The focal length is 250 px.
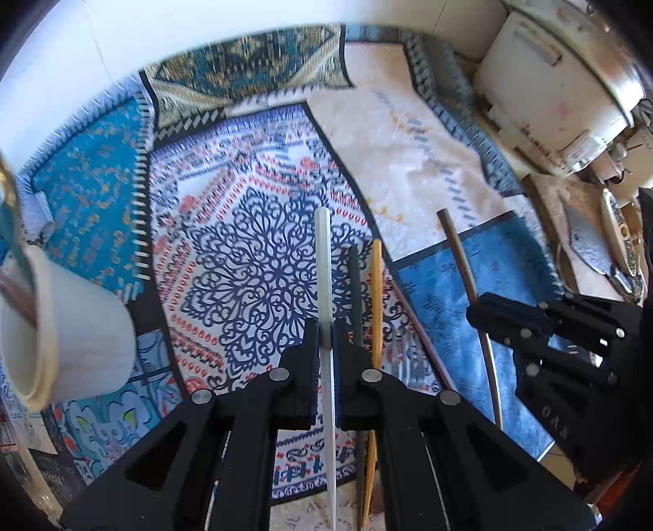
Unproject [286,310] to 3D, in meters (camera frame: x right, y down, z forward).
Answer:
(-0.027, 0.032, 0.163)

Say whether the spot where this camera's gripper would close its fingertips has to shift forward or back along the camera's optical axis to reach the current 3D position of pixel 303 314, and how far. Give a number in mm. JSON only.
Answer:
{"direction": "forward", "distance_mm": 33}

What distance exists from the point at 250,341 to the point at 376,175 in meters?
0.17

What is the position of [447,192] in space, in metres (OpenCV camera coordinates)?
(0.115, -0.067, 0.214)

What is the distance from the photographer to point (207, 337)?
0.491 ft

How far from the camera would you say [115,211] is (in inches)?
6.49

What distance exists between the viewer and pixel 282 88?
0.771ft

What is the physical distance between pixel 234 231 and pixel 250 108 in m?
0.14

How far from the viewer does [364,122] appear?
228 mm

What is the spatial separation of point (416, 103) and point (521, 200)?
18.0cm

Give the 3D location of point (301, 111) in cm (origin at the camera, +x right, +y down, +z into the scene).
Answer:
(-2.6, -15.5, 22.3)

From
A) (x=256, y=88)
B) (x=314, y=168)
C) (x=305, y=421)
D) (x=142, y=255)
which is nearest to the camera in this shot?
(x=305, y=421)

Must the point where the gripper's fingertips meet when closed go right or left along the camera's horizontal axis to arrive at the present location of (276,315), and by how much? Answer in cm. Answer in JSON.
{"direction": "left", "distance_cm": 3.4}

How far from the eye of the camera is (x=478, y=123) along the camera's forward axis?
10.82 inches

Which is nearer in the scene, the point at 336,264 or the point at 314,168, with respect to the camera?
the point at 336,264

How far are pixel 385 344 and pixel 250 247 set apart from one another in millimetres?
117

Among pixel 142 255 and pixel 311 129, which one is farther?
pixel 311 129

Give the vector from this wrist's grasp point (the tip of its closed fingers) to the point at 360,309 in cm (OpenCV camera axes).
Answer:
(2.3, -0.3, 3.7)

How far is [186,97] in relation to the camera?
0.697 feet

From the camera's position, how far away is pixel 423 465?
40mm

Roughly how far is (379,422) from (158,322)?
16.0 centimetres

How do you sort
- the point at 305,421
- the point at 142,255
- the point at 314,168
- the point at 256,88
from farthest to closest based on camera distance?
the point at 256,88, the point at 314,168, the point at 142,255, the point at 305,421

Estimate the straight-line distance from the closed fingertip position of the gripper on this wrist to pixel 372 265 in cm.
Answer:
6.6

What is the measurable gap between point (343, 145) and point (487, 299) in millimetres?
176

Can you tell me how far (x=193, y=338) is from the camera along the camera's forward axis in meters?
0.15

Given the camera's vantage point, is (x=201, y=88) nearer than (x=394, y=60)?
Yes

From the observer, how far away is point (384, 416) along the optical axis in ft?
0.19
